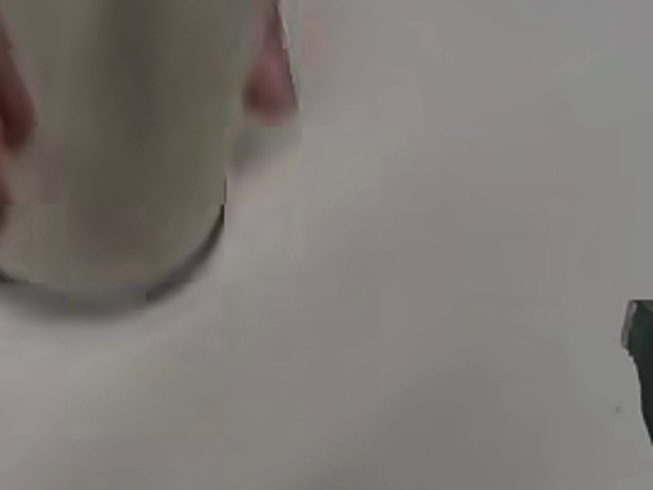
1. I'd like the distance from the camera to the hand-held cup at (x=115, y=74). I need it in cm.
Around 14.9 centimetres.
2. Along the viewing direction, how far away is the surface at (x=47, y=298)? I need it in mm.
It's about 190 millimetres away.
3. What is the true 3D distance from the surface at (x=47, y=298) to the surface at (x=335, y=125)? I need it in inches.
Looks like 3.1 inches.
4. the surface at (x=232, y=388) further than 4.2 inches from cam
Yep
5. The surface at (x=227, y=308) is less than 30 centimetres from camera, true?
Yep
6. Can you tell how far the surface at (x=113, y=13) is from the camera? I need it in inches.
I'd estimate 5.5 inches.
